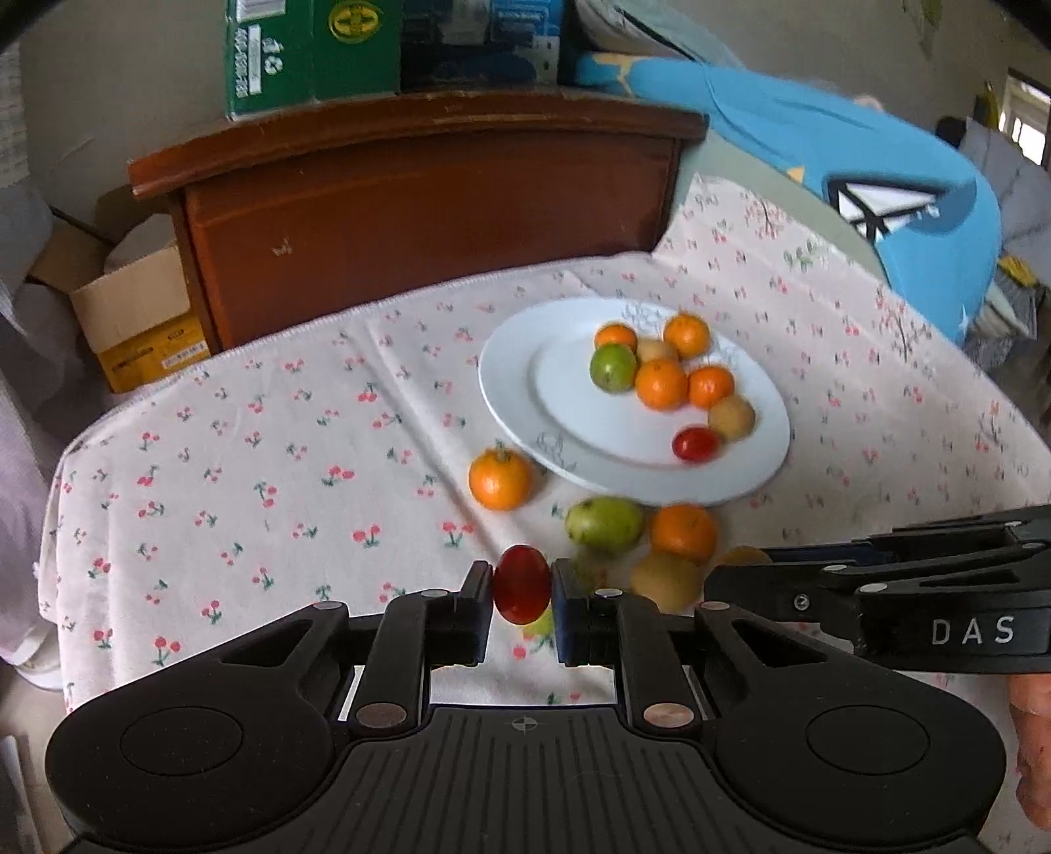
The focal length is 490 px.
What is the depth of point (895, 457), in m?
0.29
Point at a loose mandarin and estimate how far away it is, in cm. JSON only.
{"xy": [501, 478], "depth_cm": 23.0}
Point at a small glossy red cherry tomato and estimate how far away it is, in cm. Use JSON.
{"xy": [523, 585], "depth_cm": 14.0}
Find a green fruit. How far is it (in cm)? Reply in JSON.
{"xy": [605, 523], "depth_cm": 21.7}
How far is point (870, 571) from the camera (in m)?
0.10
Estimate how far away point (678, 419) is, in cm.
29.5
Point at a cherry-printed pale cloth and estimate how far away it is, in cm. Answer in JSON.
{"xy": [263, 460], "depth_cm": 25.2}
